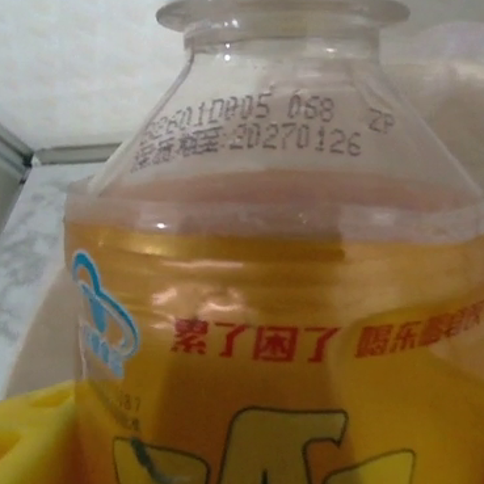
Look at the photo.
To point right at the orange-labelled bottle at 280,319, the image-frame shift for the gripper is up.
